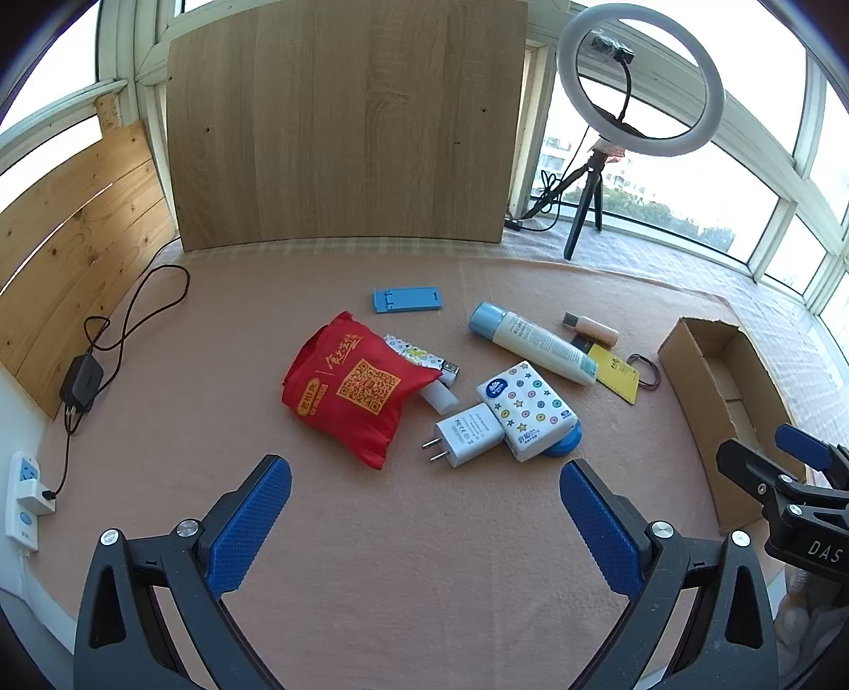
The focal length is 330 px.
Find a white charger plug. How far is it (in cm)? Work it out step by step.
Location: (469, 432)
Opposite edges: (451, 415), (473, 458)
Size in pixels = √((473 - 451)² + (458 - 415)²) = 48 px
Physical size ≈ 3.8 cm
Depth = focal length · physical size / size in pixels = 330 · 3.8 / 48 = 26.1 cm
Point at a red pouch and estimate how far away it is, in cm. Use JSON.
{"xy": [350, 390], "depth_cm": 23.7}
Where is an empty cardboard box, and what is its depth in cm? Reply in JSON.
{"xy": [705, 371], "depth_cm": 25.6}
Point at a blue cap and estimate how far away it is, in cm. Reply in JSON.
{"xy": [564, 442], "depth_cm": 25.4}
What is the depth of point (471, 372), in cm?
31.4
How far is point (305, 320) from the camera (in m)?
0.345
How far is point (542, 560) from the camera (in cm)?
20.3
